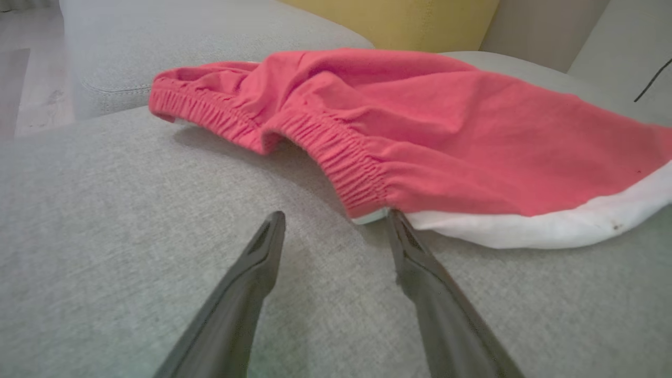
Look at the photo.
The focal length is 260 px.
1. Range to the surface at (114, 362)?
76 mm
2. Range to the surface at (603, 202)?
138 mm
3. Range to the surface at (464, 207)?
115 mm
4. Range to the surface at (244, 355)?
65 mm
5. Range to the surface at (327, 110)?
115 mm
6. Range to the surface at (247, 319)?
66 mm
